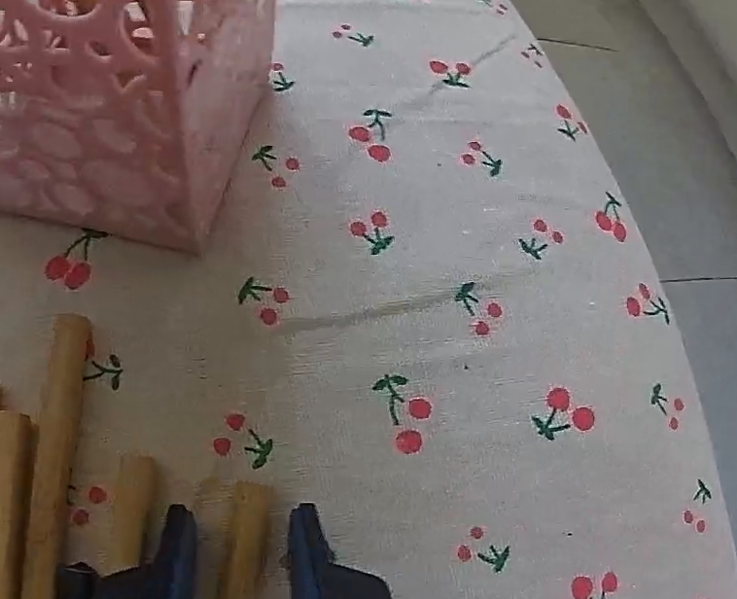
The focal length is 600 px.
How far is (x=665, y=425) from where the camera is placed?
14.8 centimetres

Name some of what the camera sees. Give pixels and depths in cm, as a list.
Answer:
- basket (80, 59): 8.2 cm
- cloth (173, 371): 12.7 cm

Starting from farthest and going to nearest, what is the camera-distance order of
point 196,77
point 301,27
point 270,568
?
1. point 301,27
2. point 270,568
3. point 196,77

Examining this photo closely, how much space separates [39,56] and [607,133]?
0.59 metres

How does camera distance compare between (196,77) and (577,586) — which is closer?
(196,77)

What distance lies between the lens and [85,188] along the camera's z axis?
11.9 centimetres

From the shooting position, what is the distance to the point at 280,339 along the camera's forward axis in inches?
5.33

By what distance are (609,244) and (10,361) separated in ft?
0.54

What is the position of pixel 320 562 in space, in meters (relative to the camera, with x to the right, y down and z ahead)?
(-0.007, 0.044, 0.094)

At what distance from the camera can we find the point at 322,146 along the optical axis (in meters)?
0.16

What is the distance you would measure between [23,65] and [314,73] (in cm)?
10.1

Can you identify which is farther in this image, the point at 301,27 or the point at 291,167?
the point at 301,27

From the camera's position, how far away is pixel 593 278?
161 mm

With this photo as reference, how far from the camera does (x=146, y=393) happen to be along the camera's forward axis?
0.408ft

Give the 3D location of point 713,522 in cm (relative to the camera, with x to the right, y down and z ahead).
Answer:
(10.0, 5.6, 14.0)

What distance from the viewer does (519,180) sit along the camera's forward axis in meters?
0.17

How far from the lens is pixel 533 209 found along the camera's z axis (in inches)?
6.53

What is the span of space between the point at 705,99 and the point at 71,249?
0.75 meters
